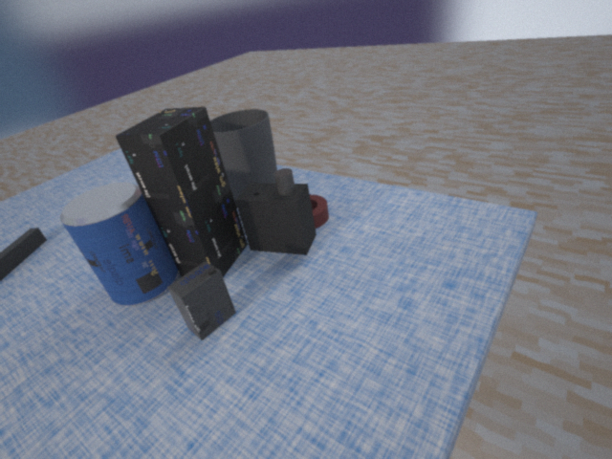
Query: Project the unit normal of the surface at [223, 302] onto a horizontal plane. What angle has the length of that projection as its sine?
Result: approx. 90 deg
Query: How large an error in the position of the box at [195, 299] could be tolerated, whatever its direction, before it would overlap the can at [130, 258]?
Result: approx. 6.4 cm
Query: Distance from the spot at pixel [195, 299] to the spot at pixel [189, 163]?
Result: approx. 12.1 cm
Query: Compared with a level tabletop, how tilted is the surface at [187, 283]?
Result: approx. 0 deg
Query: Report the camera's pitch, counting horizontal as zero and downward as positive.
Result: approx. 34 deg
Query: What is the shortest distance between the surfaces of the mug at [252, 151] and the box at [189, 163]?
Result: approx. 7.2 cm
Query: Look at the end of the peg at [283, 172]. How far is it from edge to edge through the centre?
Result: approx. 1.9 cm
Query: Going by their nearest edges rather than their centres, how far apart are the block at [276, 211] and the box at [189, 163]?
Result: approx. 0.7 cm
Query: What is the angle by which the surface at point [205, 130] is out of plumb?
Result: approx. 0 deg
